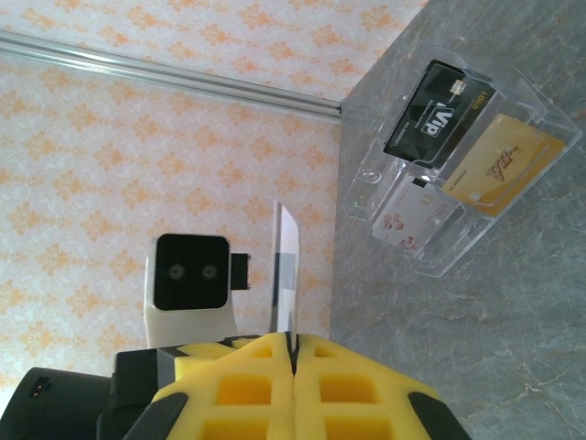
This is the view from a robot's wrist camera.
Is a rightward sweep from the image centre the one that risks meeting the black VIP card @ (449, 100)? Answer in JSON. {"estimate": "yes"}
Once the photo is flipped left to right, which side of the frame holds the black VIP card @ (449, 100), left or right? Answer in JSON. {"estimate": "left"}
